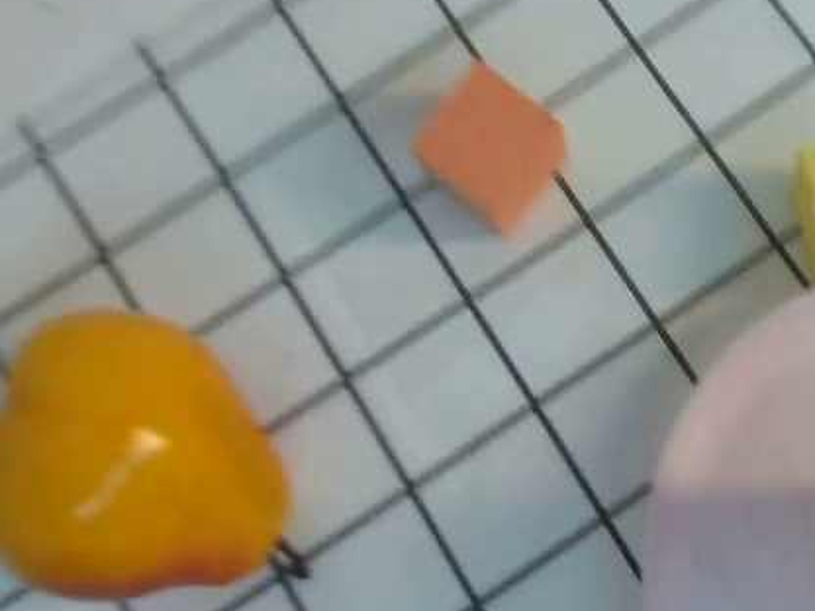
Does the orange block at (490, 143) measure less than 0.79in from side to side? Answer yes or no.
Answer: no
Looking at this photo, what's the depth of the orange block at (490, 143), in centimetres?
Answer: The orange block at (490, 143) sits about 39.8cm away.
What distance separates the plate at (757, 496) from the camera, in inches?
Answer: It's about 15.2in away.
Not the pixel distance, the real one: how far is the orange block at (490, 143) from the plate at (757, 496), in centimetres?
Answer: 14.4cm or so.
